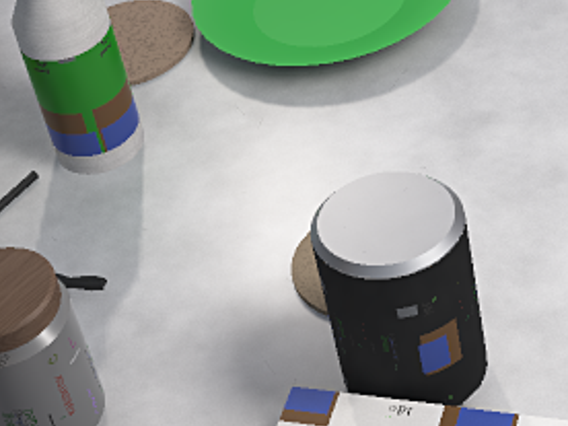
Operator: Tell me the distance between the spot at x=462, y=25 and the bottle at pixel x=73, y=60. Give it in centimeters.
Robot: 26.1 centimetres.
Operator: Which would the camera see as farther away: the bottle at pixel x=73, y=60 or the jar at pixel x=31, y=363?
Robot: The bottle.
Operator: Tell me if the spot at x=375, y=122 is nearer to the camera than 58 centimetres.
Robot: No.
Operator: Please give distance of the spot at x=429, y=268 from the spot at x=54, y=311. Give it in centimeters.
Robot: 18.9 centimetres.
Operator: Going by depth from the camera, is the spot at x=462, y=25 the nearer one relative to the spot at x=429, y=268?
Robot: No.
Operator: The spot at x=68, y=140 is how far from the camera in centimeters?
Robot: 106.3 centimetres.
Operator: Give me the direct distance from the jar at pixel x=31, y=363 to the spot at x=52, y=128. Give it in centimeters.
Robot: 24.6 centimetres.
